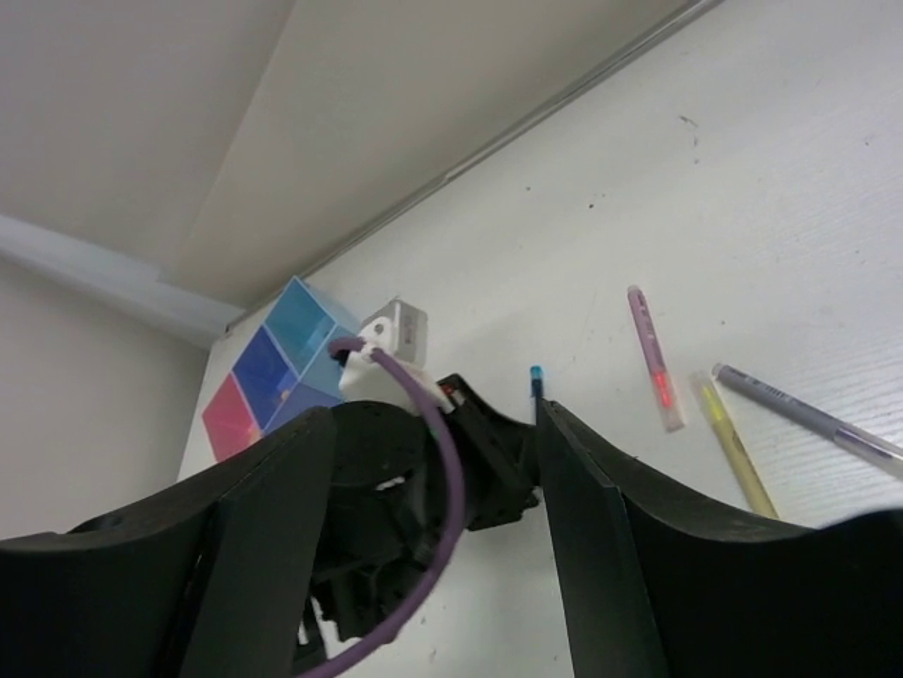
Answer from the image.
From the camera's perspective, if the gripper moves sideways to knock the yellow pen near (703, 387) aside, is the gripper side farthest from the yellow pen near (703, 387) its right or left?
left
To centre the yellow pen near (703, 387) in the photo, should the yellow pen near (703, 387) be slid right or left, as seen from the camera?
left
Where, right or left, would the lilac pen near (666, 399) be in a top-bottom flipped copy of the picture?
right
Where should a robot be, left or right of the lilac pen near (666, 399), to pull it away from the side edge of the picture it's nearest?
left
